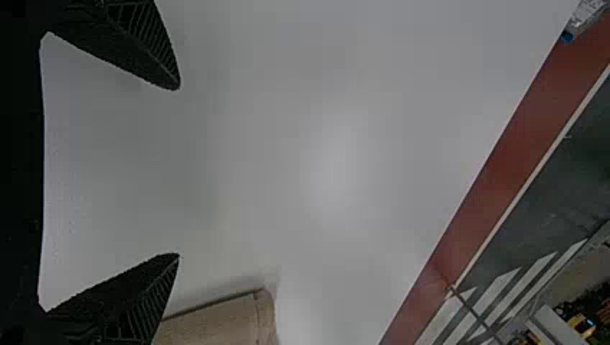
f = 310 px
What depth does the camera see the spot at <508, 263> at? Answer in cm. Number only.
369.6

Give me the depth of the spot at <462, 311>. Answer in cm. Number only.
402.9

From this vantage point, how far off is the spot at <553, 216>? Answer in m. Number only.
3.395

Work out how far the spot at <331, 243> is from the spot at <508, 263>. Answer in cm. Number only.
422.4

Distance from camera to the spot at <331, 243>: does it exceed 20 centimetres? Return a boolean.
true

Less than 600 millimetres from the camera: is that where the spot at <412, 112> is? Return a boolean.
true

